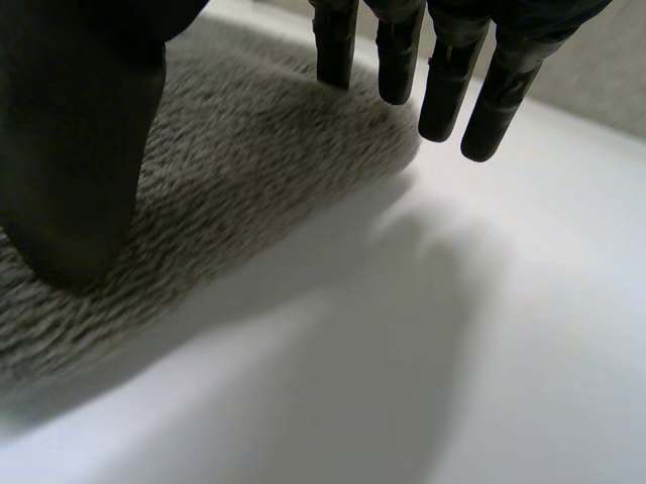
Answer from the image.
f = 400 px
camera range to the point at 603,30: 530 mm
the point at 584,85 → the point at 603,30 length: 68 mm
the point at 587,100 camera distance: 563 mm
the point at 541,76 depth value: 589 mm
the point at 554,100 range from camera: 590 mm
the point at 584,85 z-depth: 561 mm
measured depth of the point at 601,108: 557 mm
